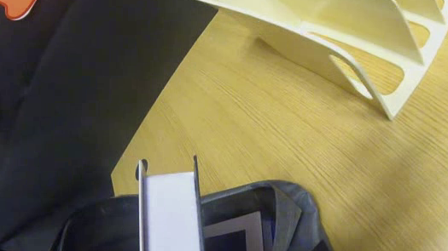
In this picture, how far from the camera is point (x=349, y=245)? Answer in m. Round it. 0.24 m
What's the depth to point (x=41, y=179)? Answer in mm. 632 mm
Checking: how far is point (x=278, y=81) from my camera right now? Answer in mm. 414 mm
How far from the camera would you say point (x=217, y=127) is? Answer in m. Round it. 0.49 m
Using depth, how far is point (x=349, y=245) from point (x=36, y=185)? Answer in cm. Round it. 78 cm
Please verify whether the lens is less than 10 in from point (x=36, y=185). no
